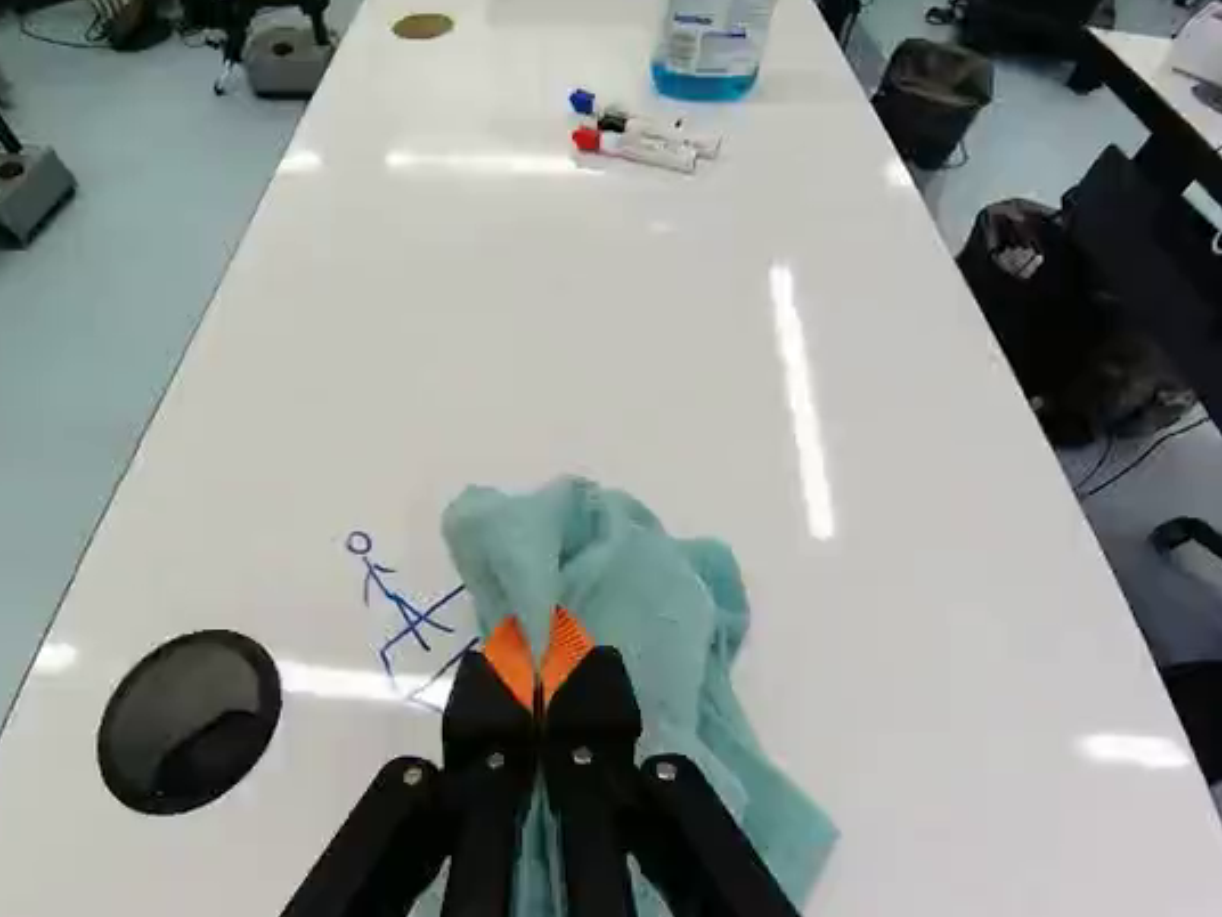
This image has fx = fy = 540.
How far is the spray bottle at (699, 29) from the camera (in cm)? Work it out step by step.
Actual size: about 10.4 cm
Edges: (661, 22), (764, 42)
Size in pixels = sqrt((764 - 661)^2 + (42 - 22)^2) = 105 px
Depth = focal length * actual size / size in pixels = 540 * 10.4 / 105 = 53.5 cm
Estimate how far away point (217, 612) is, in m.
0.301
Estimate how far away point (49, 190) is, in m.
1.725
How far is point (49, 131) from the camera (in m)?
2.050
